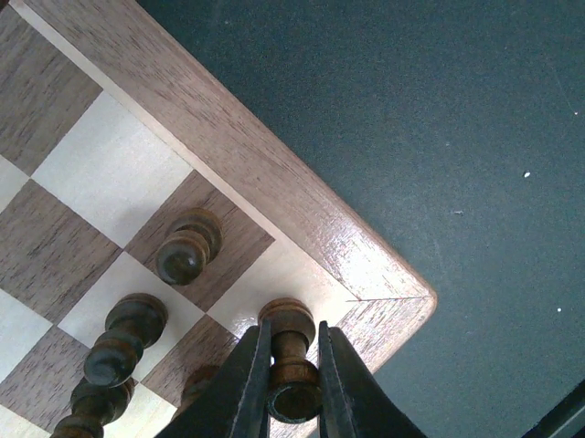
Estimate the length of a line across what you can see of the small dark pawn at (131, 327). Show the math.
Physical span ≈ 2.8 cm
Opposite edges: (90, 383), (154, 297)
Span in the image = √((154 − 90)² + (383 − 297)²) = 107 px
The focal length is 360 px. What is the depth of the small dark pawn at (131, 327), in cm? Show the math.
Distance from the camera = focal length × physical span ÷ span in the image = 360 × 2.8 ÷ 107 = 9.4 cm
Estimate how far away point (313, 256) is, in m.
0.107
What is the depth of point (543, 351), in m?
0.153
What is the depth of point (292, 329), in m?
0.096
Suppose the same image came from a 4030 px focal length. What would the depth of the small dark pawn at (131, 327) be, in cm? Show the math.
Distance from the camera = focal length × physical span ÷ span in the image = 4030 × 2.8 ÷ 107 = 105.5 cm
